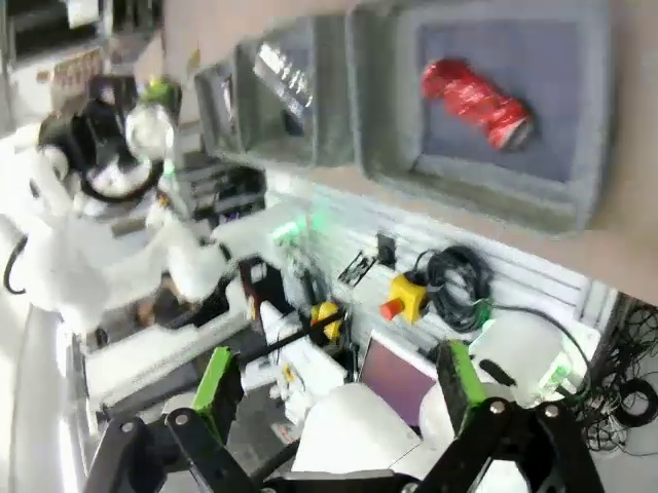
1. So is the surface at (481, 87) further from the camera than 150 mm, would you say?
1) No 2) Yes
2
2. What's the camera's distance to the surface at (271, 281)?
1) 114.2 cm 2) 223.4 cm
2
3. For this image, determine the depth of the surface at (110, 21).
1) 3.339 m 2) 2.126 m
1
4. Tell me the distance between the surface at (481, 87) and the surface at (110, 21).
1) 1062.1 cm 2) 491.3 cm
2
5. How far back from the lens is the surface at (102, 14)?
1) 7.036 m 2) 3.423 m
2
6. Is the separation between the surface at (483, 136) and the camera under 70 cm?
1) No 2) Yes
2
